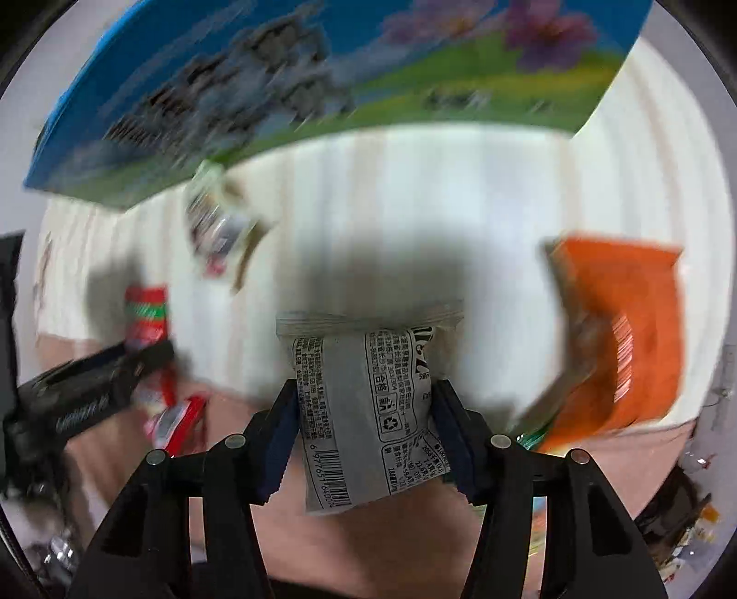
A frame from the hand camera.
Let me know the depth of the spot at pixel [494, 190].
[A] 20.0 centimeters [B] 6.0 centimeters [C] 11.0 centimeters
C
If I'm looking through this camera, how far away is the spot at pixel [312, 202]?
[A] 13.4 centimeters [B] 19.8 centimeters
A
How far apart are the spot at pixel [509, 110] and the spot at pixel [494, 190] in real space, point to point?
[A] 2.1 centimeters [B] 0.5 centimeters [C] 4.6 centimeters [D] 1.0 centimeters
C
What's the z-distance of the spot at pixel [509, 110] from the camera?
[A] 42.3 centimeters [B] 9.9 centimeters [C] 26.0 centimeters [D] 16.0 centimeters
B
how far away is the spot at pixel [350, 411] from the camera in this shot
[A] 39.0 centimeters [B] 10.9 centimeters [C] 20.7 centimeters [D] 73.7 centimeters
B
